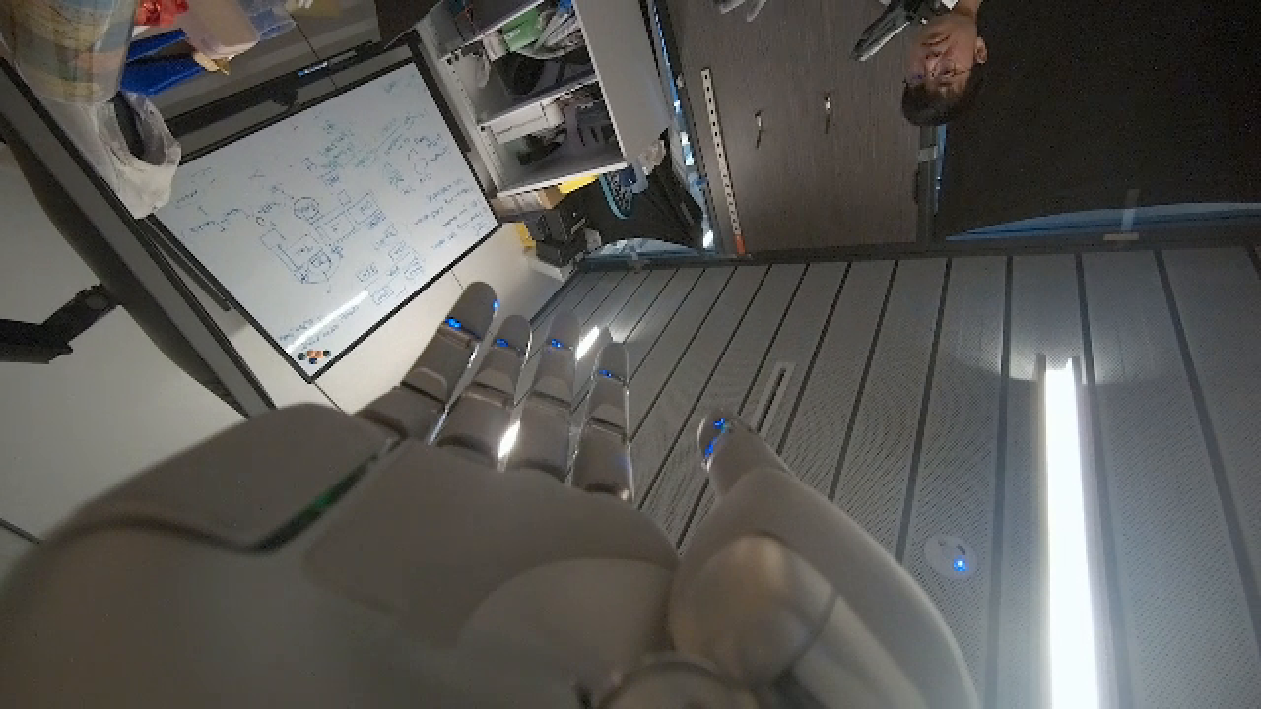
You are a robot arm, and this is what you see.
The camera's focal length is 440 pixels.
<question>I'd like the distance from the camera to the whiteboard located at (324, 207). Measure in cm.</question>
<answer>around 170.7 centimeters</answer>
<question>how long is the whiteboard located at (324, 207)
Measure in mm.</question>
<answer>around 1112 millimeters</answer>
